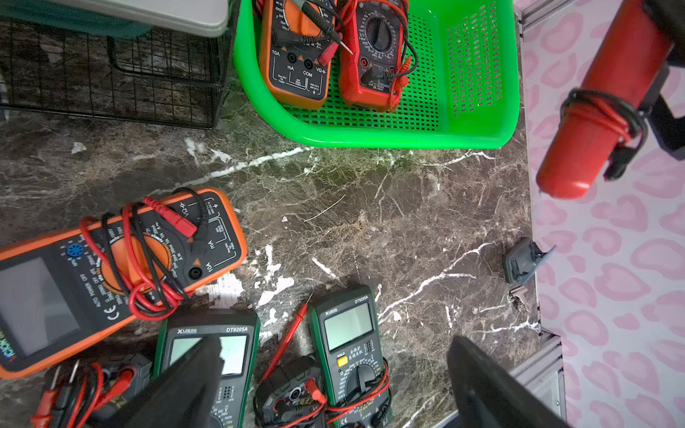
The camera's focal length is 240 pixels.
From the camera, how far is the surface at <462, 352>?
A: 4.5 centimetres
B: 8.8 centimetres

B

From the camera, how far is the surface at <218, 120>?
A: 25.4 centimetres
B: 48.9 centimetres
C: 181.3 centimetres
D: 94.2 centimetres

A

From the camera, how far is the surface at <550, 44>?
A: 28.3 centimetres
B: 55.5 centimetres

B

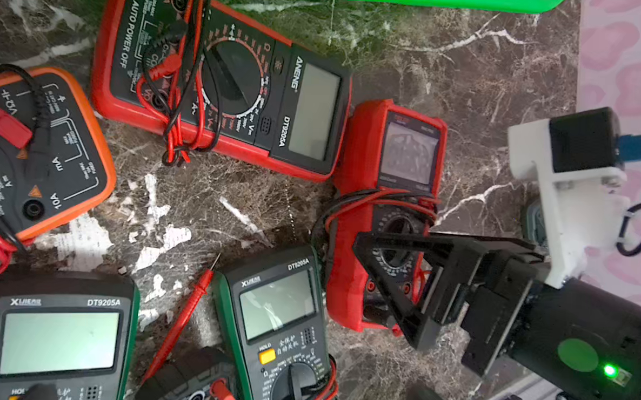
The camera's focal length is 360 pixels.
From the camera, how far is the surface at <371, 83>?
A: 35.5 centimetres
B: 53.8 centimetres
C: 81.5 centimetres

A

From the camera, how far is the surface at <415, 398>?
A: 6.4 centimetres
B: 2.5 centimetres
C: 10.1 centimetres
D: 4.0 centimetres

C

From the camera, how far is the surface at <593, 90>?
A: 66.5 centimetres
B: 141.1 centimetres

A

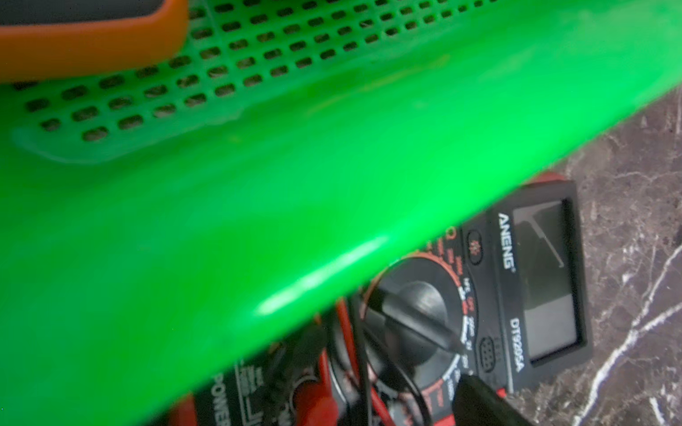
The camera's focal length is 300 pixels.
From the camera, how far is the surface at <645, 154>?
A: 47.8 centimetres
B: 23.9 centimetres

B

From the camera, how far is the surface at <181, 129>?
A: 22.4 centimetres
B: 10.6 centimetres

B

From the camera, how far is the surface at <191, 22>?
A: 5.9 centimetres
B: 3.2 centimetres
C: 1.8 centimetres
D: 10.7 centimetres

D

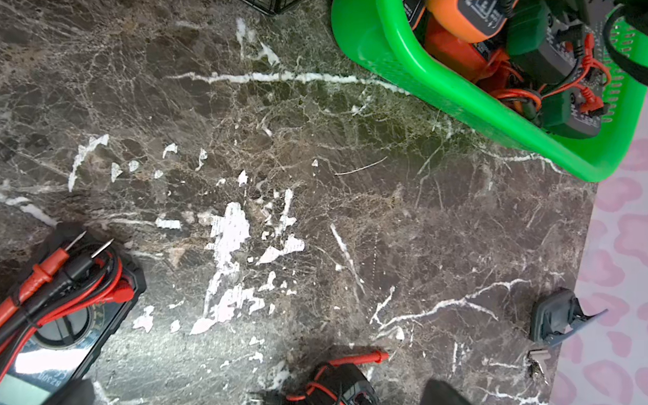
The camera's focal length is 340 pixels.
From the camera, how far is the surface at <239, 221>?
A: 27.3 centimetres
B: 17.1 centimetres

A

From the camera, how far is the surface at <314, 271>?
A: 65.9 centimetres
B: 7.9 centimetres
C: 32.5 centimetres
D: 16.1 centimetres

C

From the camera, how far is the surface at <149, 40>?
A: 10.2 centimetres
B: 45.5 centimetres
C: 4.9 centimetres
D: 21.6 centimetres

D

